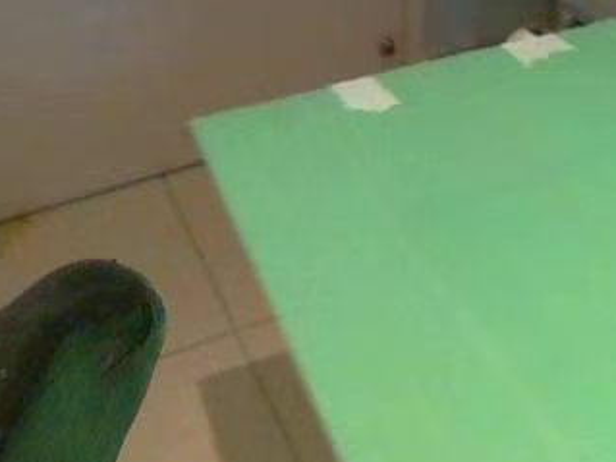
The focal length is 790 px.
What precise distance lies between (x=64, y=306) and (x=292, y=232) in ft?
1.11

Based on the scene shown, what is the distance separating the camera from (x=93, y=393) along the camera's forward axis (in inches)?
3.33

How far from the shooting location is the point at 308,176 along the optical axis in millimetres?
460

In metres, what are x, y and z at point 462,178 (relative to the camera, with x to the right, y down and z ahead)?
(0.087, -0.030, 0.446)

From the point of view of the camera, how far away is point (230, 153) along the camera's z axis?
485 millimetres

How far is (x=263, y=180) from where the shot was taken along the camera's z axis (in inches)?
18.12

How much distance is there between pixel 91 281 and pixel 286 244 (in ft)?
1.06

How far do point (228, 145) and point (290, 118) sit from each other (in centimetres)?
4.7

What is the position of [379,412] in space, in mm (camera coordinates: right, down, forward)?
(29, 75, 324)

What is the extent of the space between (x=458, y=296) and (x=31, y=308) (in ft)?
1.01

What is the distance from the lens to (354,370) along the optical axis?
34.3 centimetres

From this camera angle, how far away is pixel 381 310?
370 millimetres

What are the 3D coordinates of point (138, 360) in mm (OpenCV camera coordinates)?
(-21, 16, 98)

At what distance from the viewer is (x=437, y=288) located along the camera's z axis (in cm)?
37.8

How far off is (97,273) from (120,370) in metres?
0.01

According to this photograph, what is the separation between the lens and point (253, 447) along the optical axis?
89.0 centimetres

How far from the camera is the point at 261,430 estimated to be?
0.90 meters
